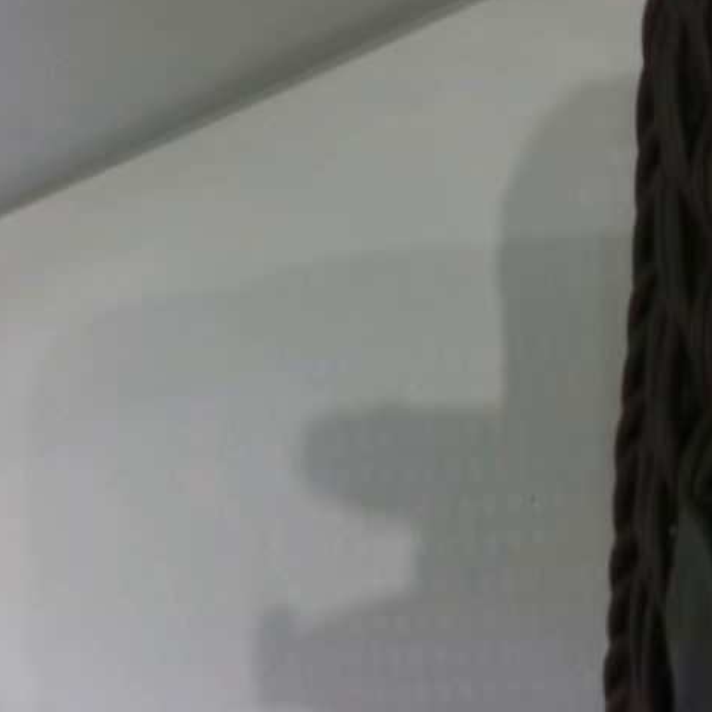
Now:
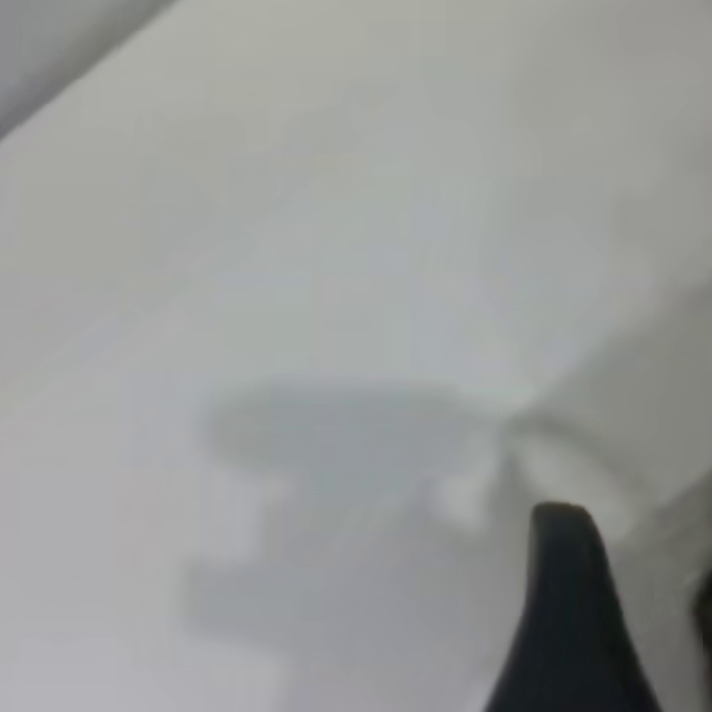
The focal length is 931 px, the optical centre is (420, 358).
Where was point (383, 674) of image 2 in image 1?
out of view
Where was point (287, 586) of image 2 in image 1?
out of view
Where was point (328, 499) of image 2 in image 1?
[471, 631]
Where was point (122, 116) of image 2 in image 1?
[348, 125]
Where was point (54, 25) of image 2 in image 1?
[301, 9]
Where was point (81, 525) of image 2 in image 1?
[179, 579]
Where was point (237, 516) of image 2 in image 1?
[357, 620]
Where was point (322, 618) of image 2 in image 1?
out of view
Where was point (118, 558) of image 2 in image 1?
[209, 632]
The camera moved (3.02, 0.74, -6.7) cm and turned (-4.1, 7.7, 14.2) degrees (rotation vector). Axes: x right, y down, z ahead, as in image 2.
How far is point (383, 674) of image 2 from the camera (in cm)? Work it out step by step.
Match in image 1: out of view, so can't triangulate
Estimated depth ≈ 35.6 cm
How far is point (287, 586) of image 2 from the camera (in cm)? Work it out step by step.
Match in image 1: out of view, so can't triangulate
Estimated depth ≈ 36.0 cm
